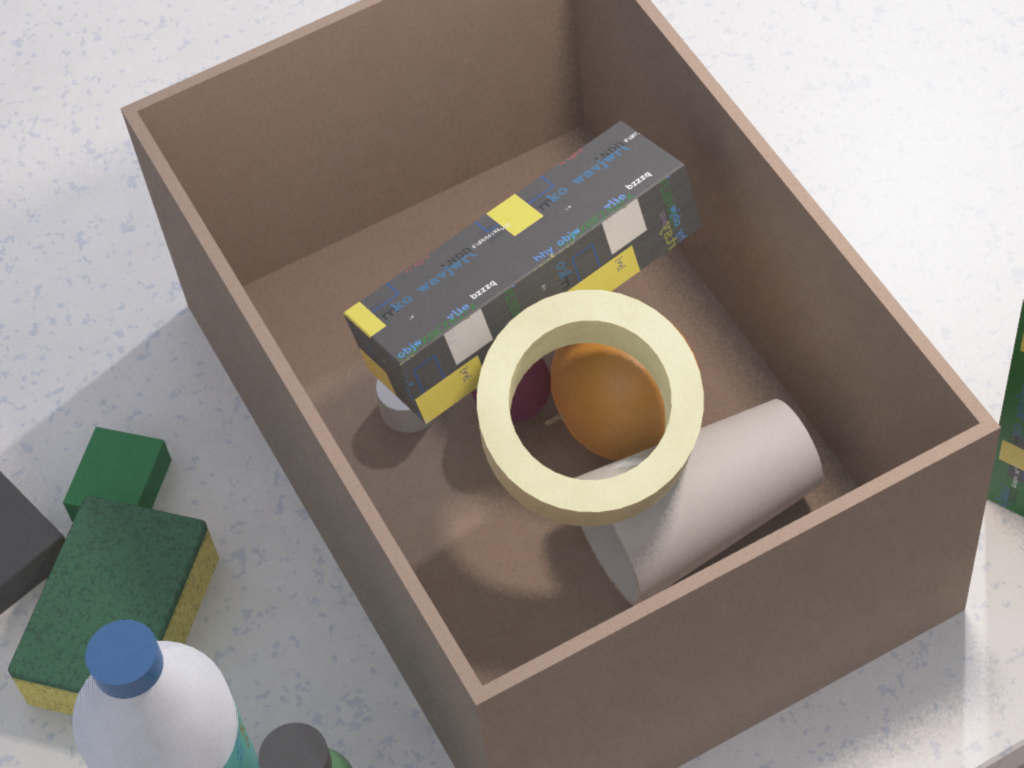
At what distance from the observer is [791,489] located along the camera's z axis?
3.612 feet

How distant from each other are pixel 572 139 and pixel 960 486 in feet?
1.281

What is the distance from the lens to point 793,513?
1.143m

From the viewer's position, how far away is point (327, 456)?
0.987 m

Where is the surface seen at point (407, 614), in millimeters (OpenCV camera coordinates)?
(-46, 102, 982)

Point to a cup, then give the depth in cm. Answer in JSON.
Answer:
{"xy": [708, 499], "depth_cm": 108.1}

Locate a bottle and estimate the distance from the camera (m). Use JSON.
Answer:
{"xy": [156, 706], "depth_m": 0.930}

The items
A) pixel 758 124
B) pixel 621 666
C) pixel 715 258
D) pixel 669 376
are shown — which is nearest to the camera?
pixel 621 666

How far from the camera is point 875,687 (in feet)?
3.571

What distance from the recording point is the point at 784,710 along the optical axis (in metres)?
1.085

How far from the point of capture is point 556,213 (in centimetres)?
107.4

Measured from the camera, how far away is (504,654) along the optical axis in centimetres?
111.1

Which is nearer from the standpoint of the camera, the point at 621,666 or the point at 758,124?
the point at 621,666

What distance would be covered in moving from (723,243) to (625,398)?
0.380 ft

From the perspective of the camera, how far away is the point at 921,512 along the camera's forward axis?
992 millimetres

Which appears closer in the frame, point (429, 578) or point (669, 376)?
point (669, 376)

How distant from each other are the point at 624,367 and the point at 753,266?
9.3 centimetres

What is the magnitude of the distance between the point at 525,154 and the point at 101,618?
1.238 ft

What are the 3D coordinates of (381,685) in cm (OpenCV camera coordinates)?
(-6.5, 15.1, 111.0)
